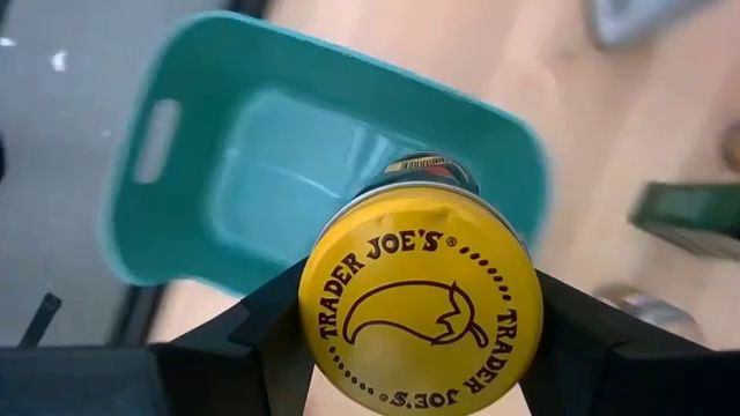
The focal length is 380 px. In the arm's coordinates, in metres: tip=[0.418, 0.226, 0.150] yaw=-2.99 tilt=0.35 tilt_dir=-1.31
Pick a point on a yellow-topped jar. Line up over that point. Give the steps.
Yellow-topped jar: at (419, 299)
Spot straight below the gripper: (407, 276)
Gap right in the picture ~ 0.000 m
Gap up in the picture ~ 0.003 m
Picture right, in the arm's axes = (cos(yaw), sin(yaw)) = (cos(-2.99), sin(-2.99)) = (-0.989, -0.151)
Picture up, in the arm's axes = (-sin(yaw), cos(yaw)) = (0.151, -0.989)
Move = gap right * picture right + gap up * picture up = 0.000 * (-0.989, -0.151) + 0.003 * (0.151, -0.989) = (0.000, -0.003) m
Target = tip + move = (0.418, 0.226) + (0.000, -0.003) = (0.418, 0.223) m
Distance to move = sqrt(0.000**2 + (-0.003)**2) = 0.003 m
Already lined up (within 0.02 m)? 0.003 < 0.02, so yes
